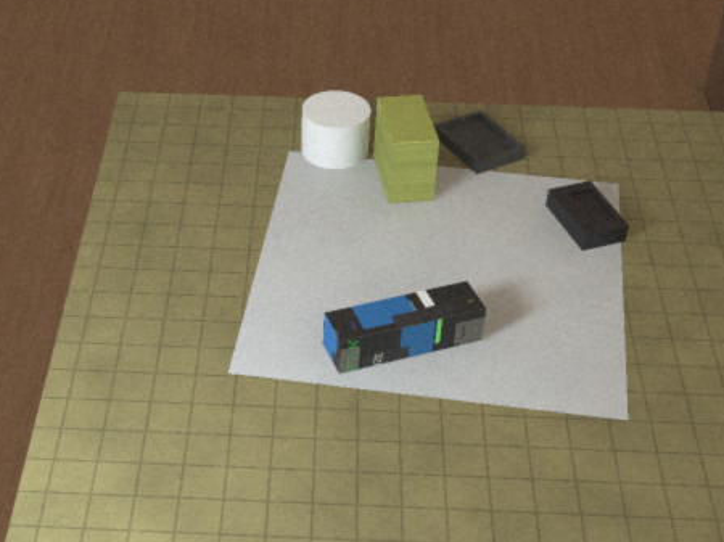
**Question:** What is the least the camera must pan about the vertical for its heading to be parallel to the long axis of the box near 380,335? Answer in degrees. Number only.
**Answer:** 66

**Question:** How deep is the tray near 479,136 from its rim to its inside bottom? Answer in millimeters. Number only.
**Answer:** 8

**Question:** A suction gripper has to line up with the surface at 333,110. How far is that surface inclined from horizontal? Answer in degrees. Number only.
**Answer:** 0

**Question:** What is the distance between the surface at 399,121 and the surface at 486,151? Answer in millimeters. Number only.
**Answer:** 118

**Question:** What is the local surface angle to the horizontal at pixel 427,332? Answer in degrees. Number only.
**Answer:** 90

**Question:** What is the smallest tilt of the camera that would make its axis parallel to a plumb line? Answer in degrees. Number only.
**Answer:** 51

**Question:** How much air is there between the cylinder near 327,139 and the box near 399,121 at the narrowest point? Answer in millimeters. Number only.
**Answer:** 6

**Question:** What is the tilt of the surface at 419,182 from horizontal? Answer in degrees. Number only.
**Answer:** 90

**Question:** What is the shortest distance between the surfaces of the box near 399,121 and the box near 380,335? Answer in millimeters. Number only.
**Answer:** 156

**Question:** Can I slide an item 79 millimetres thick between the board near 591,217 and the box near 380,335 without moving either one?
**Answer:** yes

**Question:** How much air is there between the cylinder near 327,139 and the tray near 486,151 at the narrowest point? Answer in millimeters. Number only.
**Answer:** 68

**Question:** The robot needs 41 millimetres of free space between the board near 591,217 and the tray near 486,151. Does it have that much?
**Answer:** yes

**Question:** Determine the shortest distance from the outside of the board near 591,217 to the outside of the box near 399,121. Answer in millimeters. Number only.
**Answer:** 104

